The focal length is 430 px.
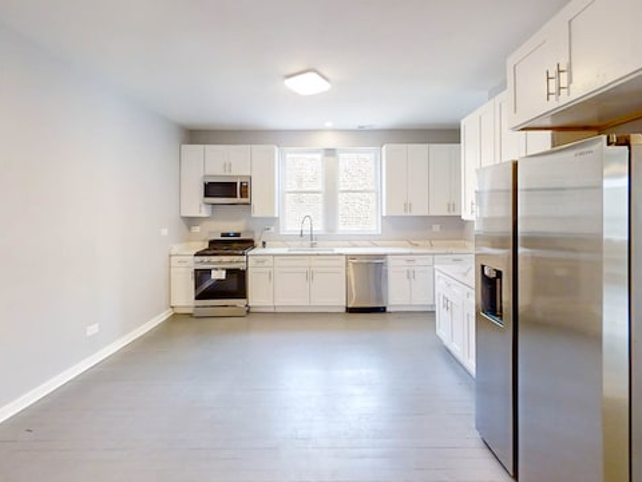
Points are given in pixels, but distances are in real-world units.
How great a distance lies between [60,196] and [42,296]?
0.82 m

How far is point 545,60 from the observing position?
2.24 m

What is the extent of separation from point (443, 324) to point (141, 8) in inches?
143

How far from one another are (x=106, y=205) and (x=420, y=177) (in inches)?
162

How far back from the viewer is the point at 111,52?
11.2 feet

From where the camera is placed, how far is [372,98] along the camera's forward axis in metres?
4.73

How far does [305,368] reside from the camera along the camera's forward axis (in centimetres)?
380

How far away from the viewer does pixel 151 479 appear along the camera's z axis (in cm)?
223

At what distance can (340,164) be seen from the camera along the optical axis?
671 cm

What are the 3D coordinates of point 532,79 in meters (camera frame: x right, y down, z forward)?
(1.20, -0.91, 2.39)

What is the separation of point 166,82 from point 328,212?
126 inches

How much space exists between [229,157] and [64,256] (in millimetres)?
3137

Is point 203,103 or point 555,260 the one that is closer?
point 555,260

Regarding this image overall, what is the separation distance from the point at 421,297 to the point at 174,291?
135 inches

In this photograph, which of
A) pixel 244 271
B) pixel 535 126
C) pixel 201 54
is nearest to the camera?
pixel 535 126

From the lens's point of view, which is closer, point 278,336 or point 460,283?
point 460,283

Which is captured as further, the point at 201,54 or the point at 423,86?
the point at 423,86

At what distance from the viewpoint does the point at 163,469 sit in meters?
2.32

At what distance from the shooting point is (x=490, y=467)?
228 centimetres

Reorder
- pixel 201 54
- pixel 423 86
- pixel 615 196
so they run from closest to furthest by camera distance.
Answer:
pixel 615 196 → pixel 201 54 → pixel 423 86

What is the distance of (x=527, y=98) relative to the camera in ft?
8.04

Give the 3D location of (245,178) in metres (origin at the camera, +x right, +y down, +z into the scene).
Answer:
(-1.11, -0.92, 6.30)

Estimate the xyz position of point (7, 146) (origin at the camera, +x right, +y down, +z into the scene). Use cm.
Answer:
(-214, -64, 294)
